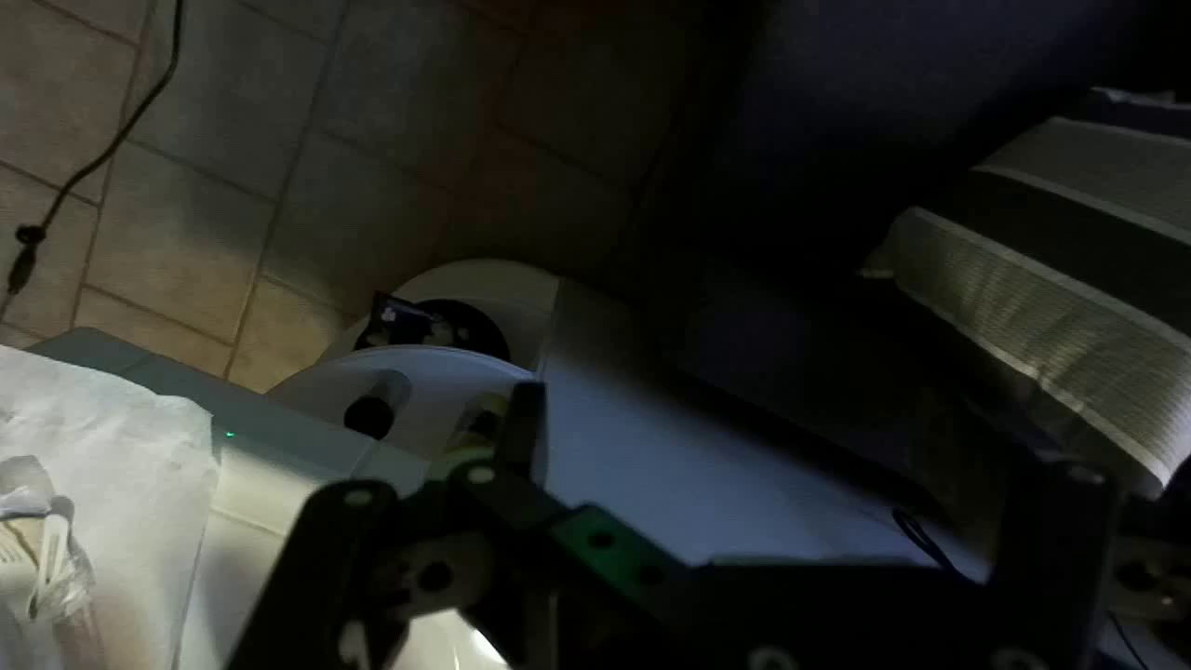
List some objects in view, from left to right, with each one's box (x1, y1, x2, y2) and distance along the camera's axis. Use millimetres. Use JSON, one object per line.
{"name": "white paper towel", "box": [0, 346, 218, 670], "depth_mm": 407}
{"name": "black cable", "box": [0, 0, 185, 320], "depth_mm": 1295}
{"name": "clear plastic bag", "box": [0, 456, 106, 670], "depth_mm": 437}
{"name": "white plastic fork", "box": [0, 527, 37, 622], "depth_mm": 422}
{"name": "striped pillow", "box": [875, 91, 1191, 497], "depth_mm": 628}
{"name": "black cable", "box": [891, 509, 961, 574], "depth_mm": 823}

